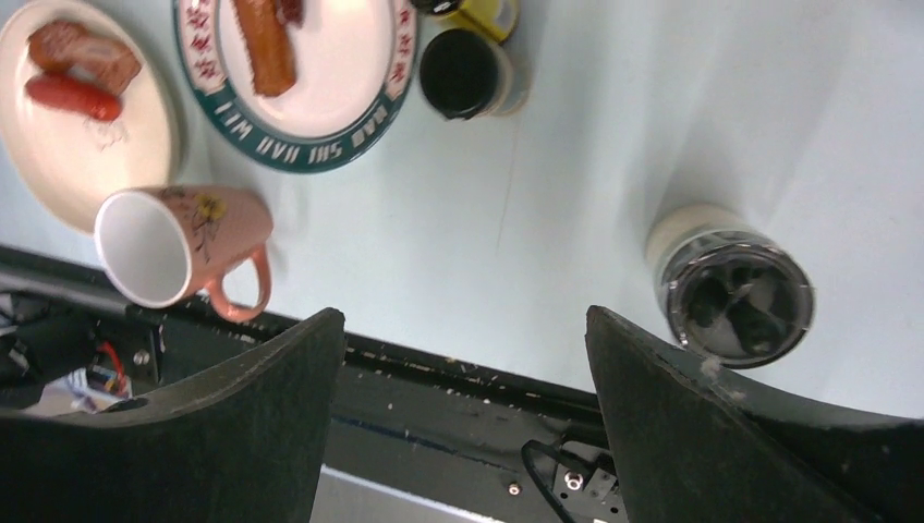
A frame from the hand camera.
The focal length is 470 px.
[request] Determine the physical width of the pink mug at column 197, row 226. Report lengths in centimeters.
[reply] About 7.8 centimeters.
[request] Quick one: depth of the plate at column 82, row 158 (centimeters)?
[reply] About 43.8 centimeters.
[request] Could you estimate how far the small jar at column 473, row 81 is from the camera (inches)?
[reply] About 8.7 inches.
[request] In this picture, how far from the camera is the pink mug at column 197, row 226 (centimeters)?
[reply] About 31.4 centimeters.
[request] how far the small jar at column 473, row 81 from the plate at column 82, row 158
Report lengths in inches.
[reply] About 16.7 inches.
